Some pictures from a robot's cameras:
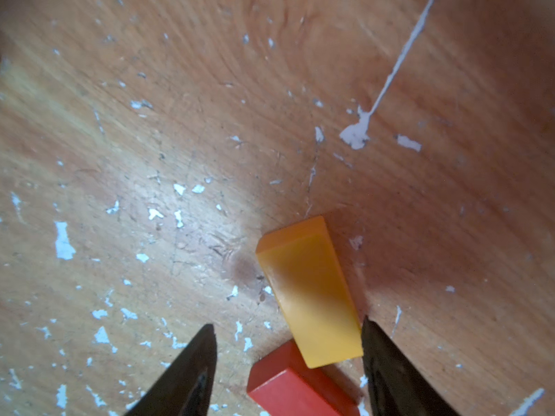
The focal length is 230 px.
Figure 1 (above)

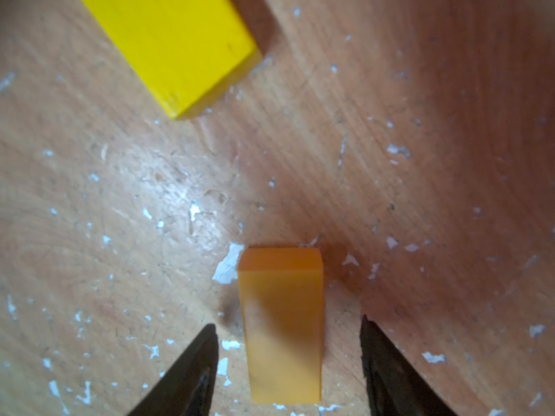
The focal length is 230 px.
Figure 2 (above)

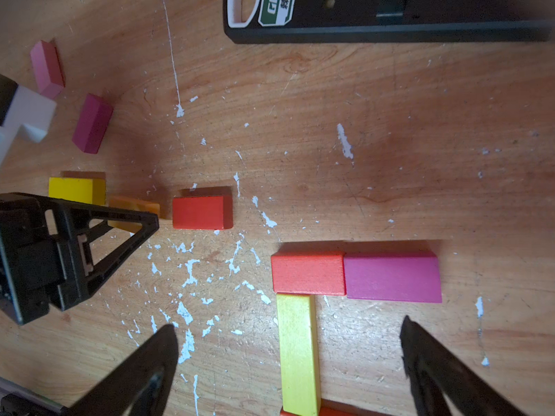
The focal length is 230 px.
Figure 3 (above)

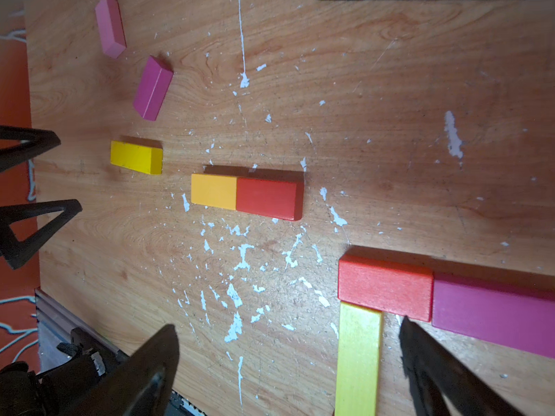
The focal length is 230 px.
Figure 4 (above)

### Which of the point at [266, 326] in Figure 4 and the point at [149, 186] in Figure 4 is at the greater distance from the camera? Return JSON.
{"estimate": "point at [149, 186] in Figure 4"}

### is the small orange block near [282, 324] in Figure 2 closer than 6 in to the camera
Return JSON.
{"estimate": true}

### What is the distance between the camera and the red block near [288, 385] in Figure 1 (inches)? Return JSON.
{"estimate_in": 4.5}

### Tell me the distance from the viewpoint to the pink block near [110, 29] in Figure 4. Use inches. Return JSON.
{"estimate_in": 12.1}

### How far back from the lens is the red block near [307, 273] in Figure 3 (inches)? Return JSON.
{"estimate_in": 7.2}

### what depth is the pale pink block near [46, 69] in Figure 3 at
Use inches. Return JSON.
{"estimate_in": 12.6}

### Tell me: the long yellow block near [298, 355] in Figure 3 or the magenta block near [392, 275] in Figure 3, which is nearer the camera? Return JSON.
{"estimate": "magenta block"}

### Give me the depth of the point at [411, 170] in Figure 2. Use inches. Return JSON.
{"estimate_in": 3.1}

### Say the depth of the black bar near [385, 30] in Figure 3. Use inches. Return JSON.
{"estimate_in": 6.1}

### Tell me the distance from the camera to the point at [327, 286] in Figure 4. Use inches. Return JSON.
{"estimate_in": 7.5}

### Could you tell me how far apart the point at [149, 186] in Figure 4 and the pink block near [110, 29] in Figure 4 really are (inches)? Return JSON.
{"estimate_in": 7.6}

